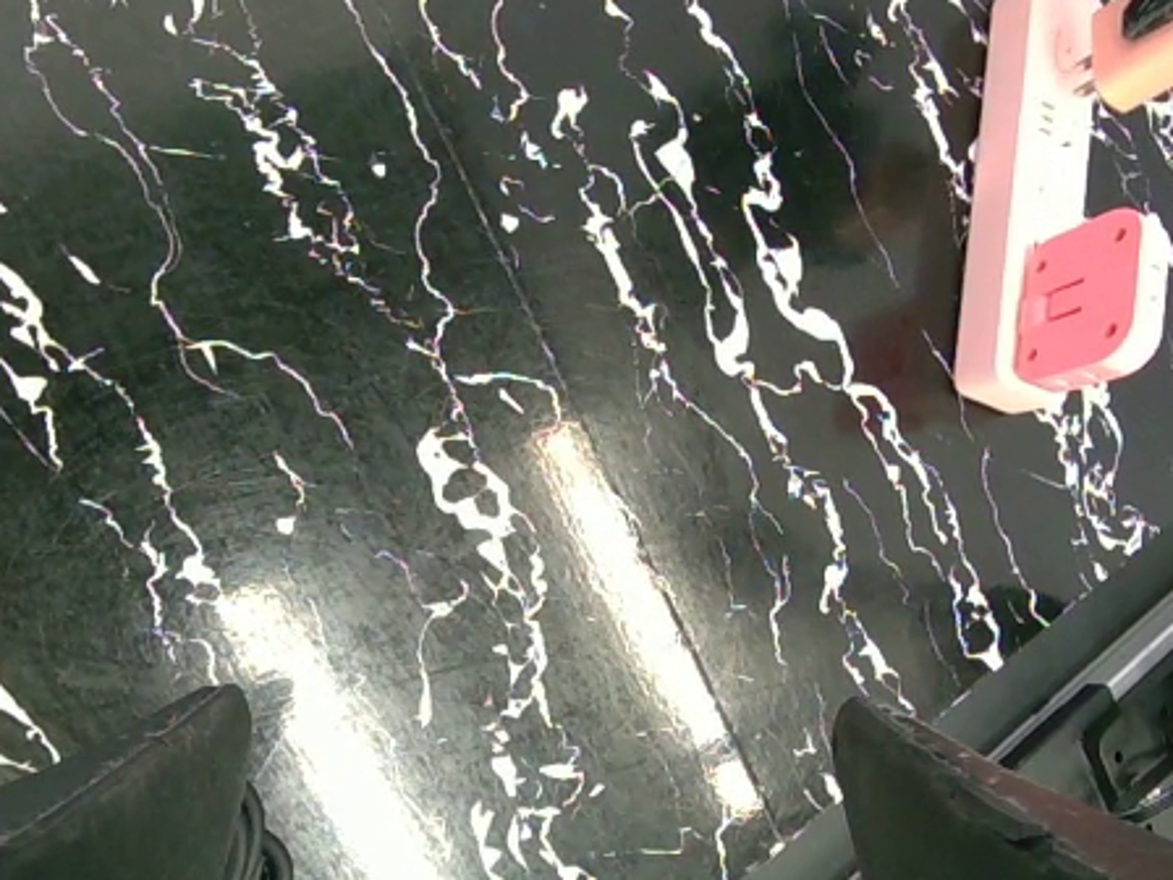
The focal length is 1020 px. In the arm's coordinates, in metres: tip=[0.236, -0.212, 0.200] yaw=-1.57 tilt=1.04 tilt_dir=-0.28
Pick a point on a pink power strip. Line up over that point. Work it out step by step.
Pink power strip: at (1061, 305)
Where the gripper would land: (284, 708)
Offset right in the picture ~ 0.295 m
Offset up in the picture ~ 0.166 m
Picture right, in the arm's axes = (cos(yaw), sin(yaw)) = (cos(-1.57), sin(-1.57)) = (0.001, -1.000)
Picture up, in the arm's axes = (-sin(yaw), cos(yaw)) = (1.000, 0.001)
Move = offset right * picture right + offset up * picture up = 0.295 * (0.001, -1.000) + 0.166 * (1.000, 0.001) = (0.166, -0.295) m
Target = tip + move = (0.236, -0.212) + (0.166, -0.295) = (0.402, -0.507) m
Length of the move = sqrt(0.166**2 + (-0.295)**2) = 0.338 m
Already lined up (within 0.02 m)? 0.338 >= 0.02, so no
